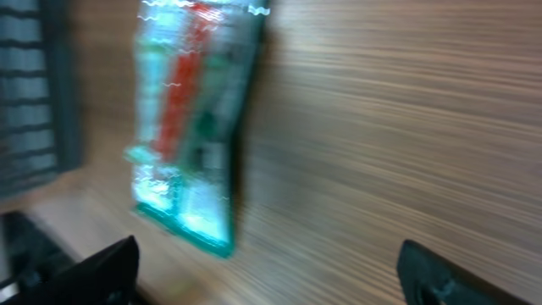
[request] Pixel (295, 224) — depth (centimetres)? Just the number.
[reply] 23.3
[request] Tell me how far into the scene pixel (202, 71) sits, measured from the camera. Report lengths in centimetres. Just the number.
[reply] 20.5
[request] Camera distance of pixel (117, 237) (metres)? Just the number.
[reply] 0.434
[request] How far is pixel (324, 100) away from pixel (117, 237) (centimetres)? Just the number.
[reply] 40.6
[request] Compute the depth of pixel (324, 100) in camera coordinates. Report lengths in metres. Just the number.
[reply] 0.197
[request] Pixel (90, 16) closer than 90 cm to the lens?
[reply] yes
